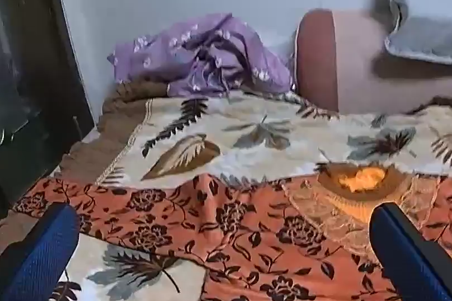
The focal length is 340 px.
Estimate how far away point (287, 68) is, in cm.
91.7
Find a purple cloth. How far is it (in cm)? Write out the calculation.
Pixel: (212, 53)
Opposite edges: (198, 18), (200, 94)
Span in the image = √((200 - 198)² + (94 - 18)²) = 76 px
Actual span ≈ 19.3 cm
Depth = focal length · actual span / span in the image = 340 · 19.3 / 76 = 86.3 cm
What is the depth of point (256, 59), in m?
0.827
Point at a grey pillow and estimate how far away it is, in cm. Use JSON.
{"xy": [451, 15], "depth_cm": 63.8}
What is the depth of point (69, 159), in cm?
74.2
